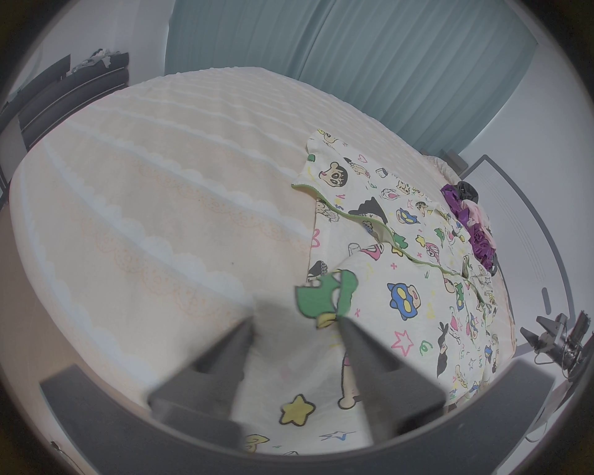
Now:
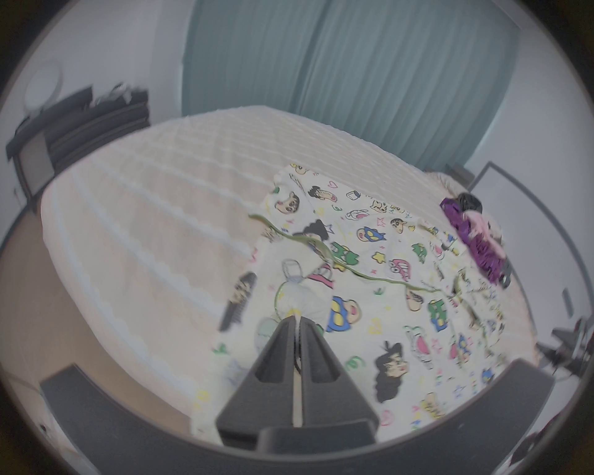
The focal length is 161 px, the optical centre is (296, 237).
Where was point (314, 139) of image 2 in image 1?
[325, 107]
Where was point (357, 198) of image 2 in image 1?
[385, 176]
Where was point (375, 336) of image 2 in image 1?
[431, 319]
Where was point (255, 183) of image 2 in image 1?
[286, 146]
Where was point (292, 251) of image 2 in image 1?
[353, 233]
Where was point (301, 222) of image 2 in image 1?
[353, 198]
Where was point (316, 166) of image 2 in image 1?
[338, 136]
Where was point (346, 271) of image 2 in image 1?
[403, 255]
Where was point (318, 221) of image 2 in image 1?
[373, 199]
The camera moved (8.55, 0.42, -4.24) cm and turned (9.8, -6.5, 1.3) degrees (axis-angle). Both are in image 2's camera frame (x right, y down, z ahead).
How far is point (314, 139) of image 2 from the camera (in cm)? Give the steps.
Same point in image 1: (325, 107)
Lens distortion: too large to triangulate
Depth by eye ≈ 62.0 cm
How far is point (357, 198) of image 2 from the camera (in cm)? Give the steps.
Same point in image 1: (385, 176)
Lens distortion: too large to triangulate
Depth by eye ≈ 34.2 cm
